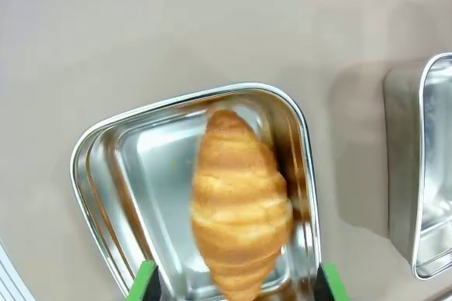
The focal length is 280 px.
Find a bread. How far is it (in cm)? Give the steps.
Position in the image: (241, 222)
Edge pixels: (191, 208), (291, 208)
Size in the image = 291 - 191 = 100 px
Physical size ~ 6.3 cm
Distance from the camera = focal length * physical size / size in the image = 280 * 6.3 / 100 = 17.6 cm
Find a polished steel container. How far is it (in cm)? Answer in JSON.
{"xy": [97, 199], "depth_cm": 15.0}
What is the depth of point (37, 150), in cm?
17.7
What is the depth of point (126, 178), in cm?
18.8
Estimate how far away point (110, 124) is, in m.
0.128
